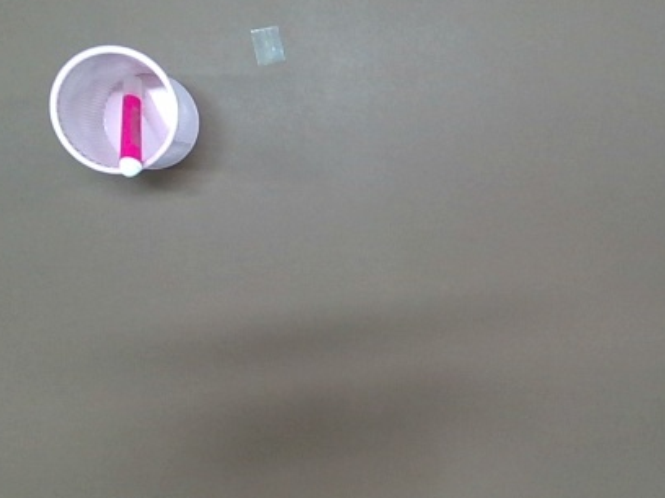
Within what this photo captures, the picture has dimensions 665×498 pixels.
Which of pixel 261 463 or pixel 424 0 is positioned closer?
pixel 424 0

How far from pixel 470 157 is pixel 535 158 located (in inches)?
2.41

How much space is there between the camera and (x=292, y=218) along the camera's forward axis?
57.9 centimetres

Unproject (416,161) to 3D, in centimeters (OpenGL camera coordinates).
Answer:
(7.7, 7.9, -57.6)

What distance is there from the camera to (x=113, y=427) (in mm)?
598

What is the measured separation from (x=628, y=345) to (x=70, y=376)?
0.532 meters

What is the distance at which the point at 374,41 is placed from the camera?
563mm

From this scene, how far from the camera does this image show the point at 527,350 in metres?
0.597

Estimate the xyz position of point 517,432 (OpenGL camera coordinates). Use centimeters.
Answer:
(18.3, -18.2, -60.6)

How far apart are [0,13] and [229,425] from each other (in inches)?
16.12

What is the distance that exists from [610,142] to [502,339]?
0.210 metres

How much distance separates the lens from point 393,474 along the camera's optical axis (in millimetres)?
609

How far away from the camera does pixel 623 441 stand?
60.9cm

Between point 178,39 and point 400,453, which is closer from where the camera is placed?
point 178,39

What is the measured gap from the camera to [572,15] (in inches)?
22.18

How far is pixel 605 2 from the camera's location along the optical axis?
563mm

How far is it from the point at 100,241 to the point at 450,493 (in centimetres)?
41.2

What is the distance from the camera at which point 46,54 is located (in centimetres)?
56.0

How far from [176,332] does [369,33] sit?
321 mm

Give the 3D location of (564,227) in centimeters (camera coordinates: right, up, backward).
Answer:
(21.9, 2.1, -58.4)
